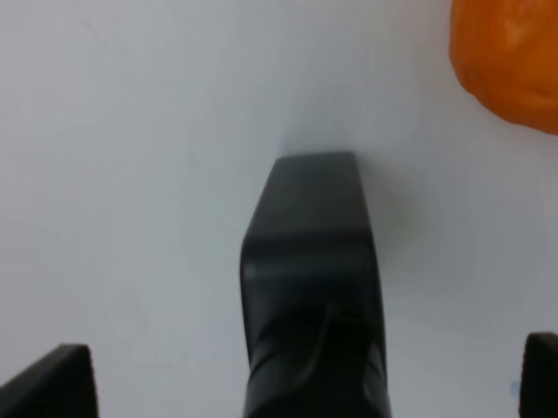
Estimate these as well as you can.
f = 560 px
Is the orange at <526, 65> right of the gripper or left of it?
right

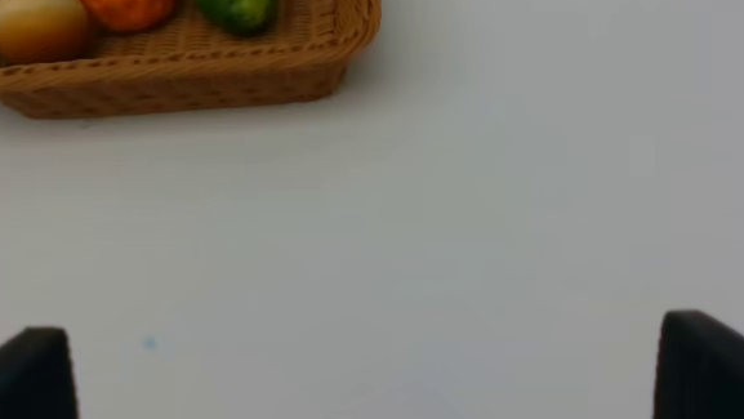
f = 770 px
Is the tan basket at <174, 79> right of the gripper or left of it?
left

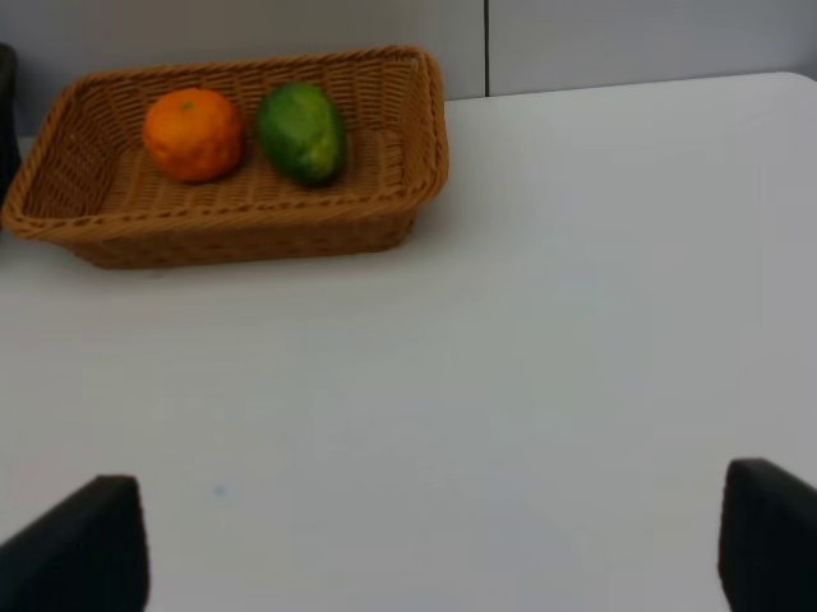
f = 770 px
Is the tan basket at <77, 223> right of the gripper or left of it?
left

